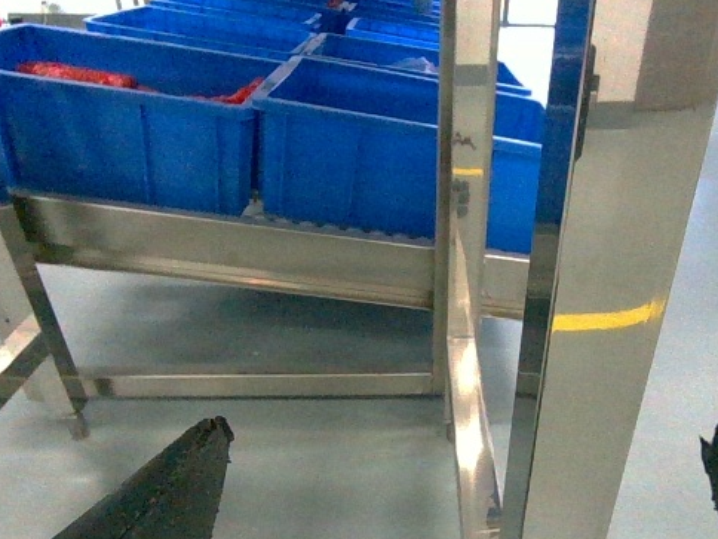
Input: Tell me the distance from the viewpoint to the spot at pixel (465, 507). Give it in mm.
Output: 553 mm
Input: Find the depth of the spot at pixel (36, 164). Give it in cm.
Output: 89.1 cm
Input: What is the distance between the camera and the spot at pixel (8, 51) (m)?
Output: 1.048 m
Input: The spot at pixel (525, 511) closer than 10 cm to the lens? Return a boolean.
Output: false
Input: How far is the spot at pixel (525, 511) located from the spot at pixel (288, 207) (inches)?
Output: 27.9 in
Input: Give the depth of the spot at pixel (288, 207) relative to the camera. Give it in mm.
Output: 897 mm
